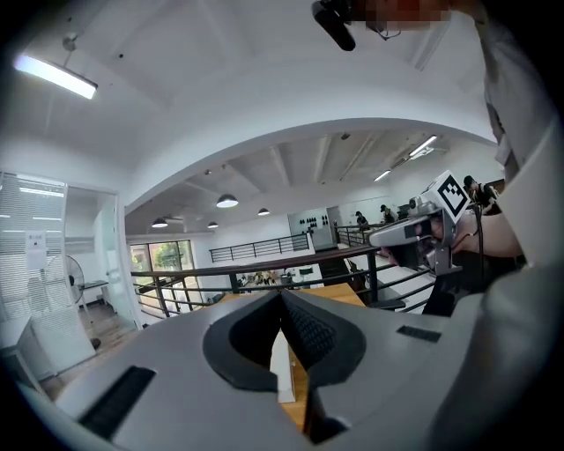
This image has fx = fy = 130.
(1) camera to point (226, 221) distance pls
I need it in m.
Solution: 6.51 metres
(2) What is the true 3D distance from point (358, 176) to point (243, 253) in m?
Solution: 6.89 metres
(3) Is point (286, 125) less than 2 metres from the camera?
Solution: yes
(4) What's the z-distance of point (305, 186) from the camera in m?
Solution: 6.13 metres
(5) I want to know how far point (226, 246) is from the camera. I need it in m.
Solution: 6.71 metres
